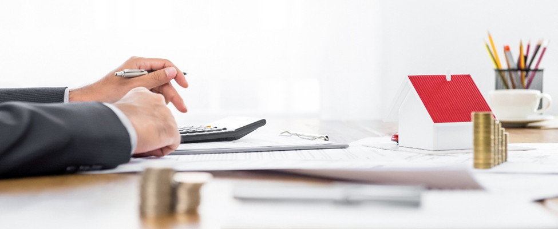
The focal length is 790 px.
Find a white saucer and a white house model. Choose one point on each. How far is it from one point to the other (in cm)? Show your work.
White saucer: pixel (525, 120), depth ≈ 155.0 cm
White house model: pixel (436, 111), depth ≈ 108.4 cm
Difference across the image ≈ 26.7 cm
Depth difference = 155.0 - 108.4 = 46.6 cm
Straight-line distance = √(difference across the image² + depth difference²) = √(26.7² + 46.6²) = 53.7 cm
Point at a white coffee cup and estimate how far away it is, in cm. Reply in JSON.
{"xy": [517, 103], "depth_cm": 158.0}
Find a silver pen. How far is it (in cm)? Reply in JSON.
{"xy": [134, 73], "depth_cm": 135.9}
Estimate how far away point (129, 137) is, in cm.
96.9
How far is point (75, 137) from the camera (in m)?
0.93
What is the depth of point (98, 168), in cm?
96.6
